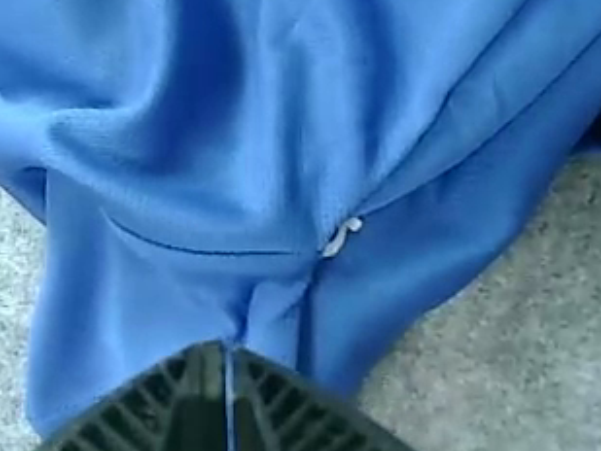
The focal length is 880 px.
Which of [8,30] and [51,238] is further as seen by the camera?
[51,238]

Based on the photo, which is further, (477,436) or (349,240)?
(477,436)

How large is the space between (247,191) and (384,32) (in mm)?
45

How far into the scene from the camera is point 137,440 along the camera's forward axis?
0.11 metres

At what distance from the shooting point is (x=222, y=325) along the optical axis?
0.19 m

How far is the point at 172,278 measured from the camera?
18.9cm

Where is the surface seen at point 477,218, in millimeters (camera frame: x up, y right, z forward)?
(1, 38, 189)

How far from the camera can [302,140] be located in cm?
17.9

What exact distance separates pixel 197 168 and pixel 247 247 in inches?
0.80

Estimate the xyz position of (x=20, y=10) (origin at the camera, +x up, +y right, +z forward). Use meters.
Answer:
(0.045, -0.058, 0.182)

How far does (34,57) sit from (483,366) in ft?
0.42

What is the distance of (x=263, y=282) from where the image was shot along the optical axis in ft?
0.59

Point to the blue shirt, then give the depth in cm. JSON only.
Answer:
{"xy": [261, 41], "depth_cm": 18.9}

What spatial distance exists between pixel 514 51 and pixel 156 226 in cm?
8.0

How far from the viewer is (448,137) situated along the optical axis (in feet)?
0.59

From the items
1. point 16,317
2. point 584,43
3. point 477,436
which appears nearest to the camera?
point 584,43

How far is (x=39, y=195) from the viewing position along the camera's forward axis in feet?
0.74

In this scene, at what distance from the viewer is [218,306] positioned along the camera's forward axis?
0.603 ft
